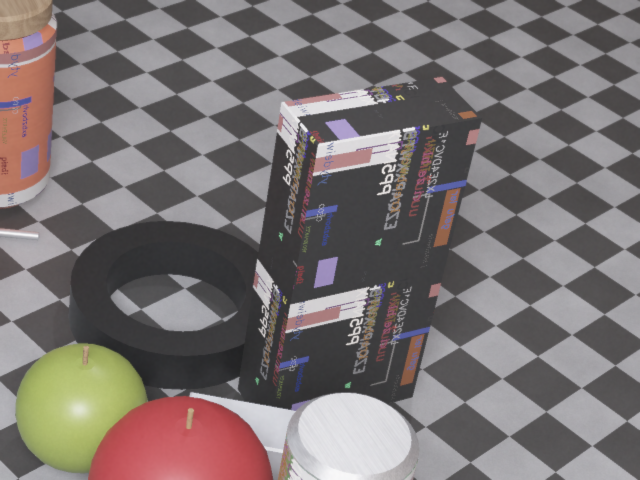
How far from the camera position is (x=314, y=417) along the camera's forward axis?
23.62 inches

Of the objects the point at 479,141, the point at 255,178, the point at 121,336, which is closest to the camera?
the point at 121,336

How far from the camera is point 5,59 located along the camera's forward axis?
0.825 m

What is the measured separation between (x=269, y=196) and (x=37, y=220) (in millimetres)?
220

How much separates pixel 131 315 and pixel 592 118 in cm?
40.1

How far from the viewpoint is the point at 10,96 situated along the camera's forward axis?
0.841 meters

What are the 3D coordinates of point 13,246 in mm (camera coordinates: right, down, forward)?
(-175, 4, 868)

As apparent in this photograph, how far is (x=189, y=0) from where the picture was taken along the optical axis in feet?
3.685

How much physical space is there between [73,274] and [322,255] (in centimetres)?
17.2

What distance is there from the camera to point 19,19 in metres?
0.818

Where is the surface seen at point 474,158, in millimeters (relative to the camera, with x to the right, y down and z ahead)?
(103, -54, 1010)

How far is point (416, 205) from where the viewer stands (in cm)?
72.2

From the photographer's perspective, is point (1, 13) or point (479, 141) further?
point (479, 141)

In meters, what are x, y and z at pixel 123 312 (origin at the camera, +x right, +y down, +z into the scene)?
(-0.104, 0.038, 0.800)

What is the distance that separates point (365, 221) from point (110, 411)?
14.8cm

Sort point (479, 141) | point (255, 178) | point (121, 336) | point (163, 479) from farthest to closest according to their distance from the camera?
point (479, 141)
point (255, 178)
point (121, 336)
point (163, 479)

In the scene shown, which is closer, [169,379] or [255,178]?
[169,379]

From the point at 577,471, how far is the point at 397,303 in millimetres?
133

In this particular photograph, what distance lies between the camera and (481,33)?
1148mm

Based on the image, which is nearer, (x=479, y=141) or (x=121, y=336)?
(x=121, y=336)

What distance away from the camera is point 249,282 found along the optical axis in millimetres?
835

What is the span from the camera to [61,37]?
41.56 inches

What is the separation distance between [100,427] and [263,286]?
0.107 metres
